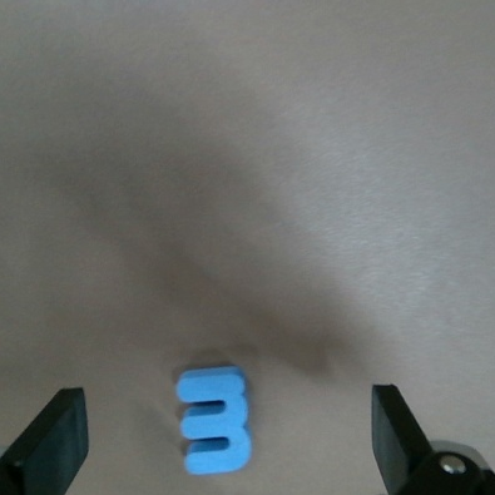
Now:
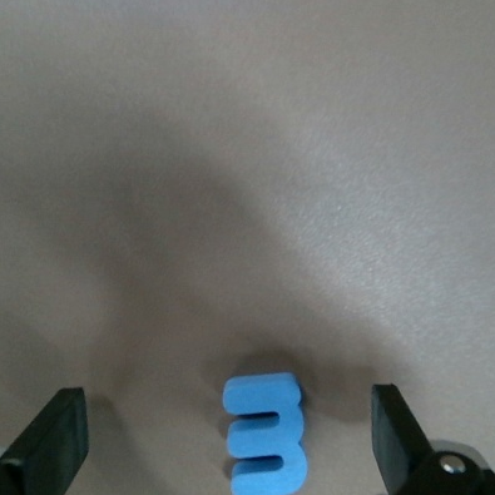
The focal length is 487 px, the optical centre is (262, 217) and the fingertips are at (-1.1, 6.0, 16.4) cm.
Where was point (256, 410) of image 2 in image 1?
[205, 399]
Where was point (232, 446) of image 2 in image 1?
[185, 429]
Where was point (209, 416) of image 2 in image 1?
[167, 401]
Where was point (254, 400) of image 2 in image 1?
[204, 390]
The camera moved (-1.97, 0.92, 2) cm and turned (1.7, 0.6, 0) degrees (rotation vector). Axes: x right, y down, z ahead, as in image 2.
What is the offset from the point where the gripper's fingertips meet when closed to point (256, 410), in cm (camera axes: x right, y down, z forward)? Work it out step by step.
Match in image 1: (205, 399)
Lens distortion: small
Without the rotation = (205, 399) rotated by (-1.7, -0.6, 0) degrees = (199, 416)
Parallax in x = 199 − 256 = -57 px
Pixels from centre = 199 − 262 = -63 px
Depth = (focal length × move right − pixels from centre × move ahead) / parallax = (487 × (-1.97) − (-63) × 2) / (-57) = (-959.39 − (-126)) / (-57) = -833.39 / (-57) = 14.6 cm
Right of the camera = (x − centre x) × depth / focal length = (256 − 262) × 14.6 / 487 = -0.2 cm
Down from the camera = (y − centre y) × depth / focal length = (410 − 217) × 14.6 / 487 = 5.8 cm
Offset = (right, down, depth) − fingertips = (-0.2, 5.8, 14.6) − (-1.1, 6.0, 16.4) = (0.9, -0.2, -1.8) cm
If I closed now, would that point be between the fingertips? yes
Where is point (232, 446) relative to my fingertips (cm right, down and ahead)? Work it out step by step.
Match in image 1: (185, 429)
Lens distortion: small
Without the rotation = (185, 429) rotated by (-1.7, -0.6, 0) degrees = (179, 447)
Parallax in x = 179 − 232 = -53 px
Pixels from centre = 179 − 262 = -83 px
Depth = (focal length × move right − pixels from centre × move ahead) / parallax = (487 × (-1.97) − (-83) × 2) / (-53) = (-959.39 − (-166)) / (-53) = -793.39 / (-53) = 15.0 cm
Right of the camera = (x − centre x) × depth / focal length = (232 − 262) × 15.0 / 487 = -0.9 cm
Down from the camera = (y − centre y) × depth / focal length = (446 − 217) × 15.0 / 487 = 7.1 cm
Offset = (right, down, depth) − fingertips = (-0.9, 7.1, 15.0) − (-1.1, 6.0, 16.4) = (0.2, 1.1, -1.4) cm
If I closed now, would that point be between the fingertips? yes
